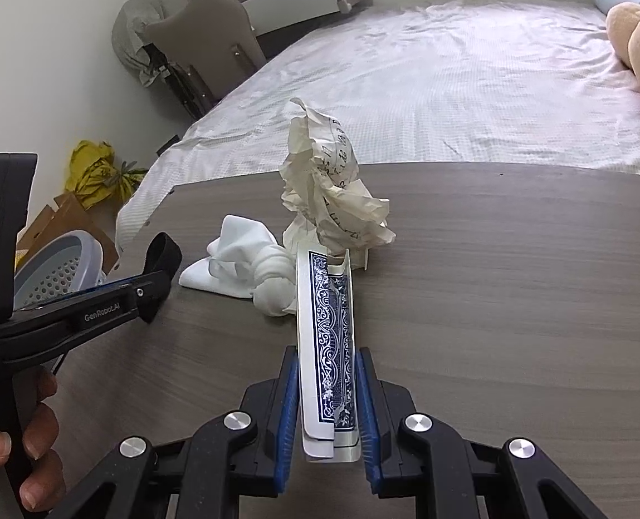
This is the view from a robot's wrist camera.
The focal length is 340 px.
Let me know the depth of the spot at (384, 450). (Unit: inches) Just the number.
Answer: 2.7
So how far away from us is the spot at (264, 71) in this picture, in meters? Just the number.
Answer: 0.939
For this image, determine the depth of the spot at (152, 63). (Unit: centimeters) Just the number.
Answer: 121.5
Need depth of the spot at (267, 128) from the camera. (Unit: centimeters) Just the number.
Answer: 59.8
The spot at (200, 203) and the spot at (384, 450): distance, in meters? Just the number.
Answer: 0.284
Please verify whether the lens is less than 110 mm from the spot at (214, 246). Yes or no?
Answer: no
